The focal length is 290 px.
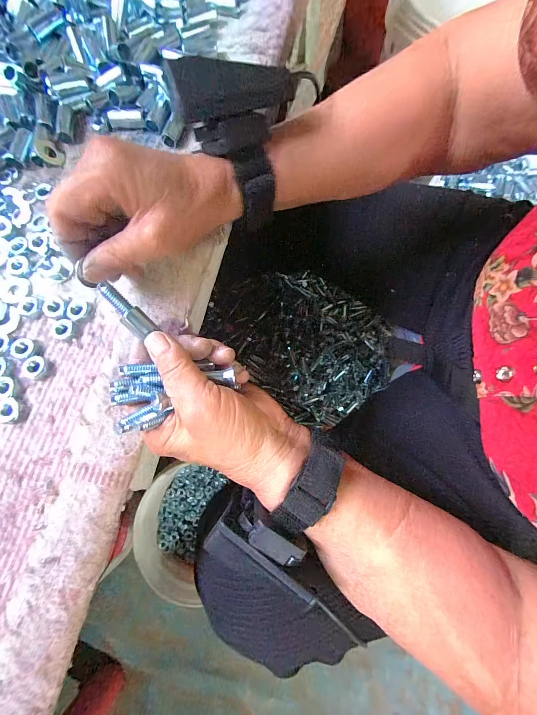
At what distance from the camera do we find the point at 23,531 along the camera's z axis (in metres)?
0.182

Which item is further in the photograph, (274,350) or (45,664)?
(274,350)

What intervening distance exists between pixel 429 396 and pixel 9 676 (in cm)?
37.3

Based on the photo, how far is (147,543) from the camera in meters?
0.517

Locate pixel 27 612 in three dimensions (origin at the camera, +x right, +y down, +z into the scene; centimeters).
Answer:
(-13.8, 14.7, 16.9)

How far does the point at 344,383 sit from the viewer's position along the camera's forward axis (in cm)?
63.9

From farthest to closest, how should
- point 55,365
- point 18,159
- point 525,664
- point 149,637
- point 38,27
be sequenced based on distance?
point 149,637
point 38,27
point 18,159
point 55,365
point 525,664

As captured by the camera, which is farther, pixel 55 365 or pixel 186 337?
pixel 55 365

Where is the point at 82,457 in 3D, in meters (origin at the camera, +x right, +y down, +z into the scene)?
(-0.121, 0.065, 0.191)

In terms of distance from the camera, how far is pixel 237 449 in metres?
0.166

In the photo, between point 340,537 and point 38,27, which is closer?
point 340,537

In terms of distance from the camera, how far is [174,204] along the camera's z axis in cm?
17.1

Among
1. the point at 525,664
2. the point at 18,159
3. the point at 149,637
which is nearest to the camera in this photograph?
the point at 525,664

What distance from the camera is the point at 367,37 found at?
827 mm

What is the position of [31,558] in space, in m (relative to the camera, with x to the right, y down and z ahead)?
(-0.142, 0.120, 0.175)

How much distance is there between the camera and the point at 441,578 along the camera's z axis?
0.167 meters

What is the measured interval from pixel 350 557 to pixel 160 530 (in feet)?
1.567

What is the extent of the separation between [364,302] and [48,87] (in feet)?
2.082

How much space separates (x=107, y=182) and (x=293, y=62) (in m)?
0.563

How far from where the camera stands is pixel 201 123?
166 mm

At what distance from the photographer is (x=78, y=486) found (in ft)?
0.610

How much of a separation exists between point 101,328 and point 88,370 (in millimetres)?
34

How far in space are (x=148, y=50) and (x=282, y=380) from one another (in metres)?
0.500
